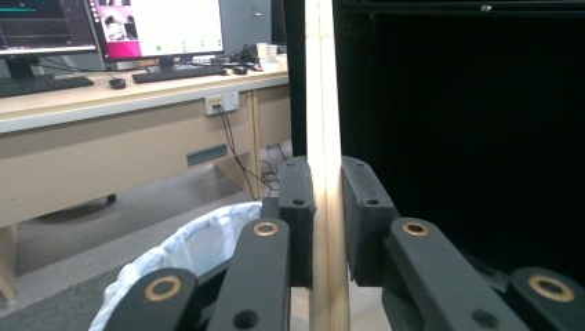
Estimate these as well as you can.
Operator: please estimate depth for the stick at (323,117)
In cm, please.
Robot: 12.7 centimeters.
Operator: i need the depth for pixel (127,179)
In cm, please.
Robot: 133.5 centimeters.
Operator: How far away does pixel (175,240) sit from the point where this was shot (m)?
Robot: 0.244 meters.
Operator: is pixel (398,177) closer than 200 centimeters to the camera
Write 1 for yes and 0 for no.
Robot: 1
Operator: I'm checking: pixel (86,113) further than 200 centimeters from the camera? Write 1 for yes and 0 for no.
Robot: 0
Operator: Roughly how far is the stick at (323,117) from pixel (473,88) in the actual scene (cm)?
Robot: 107.8 centimeters.
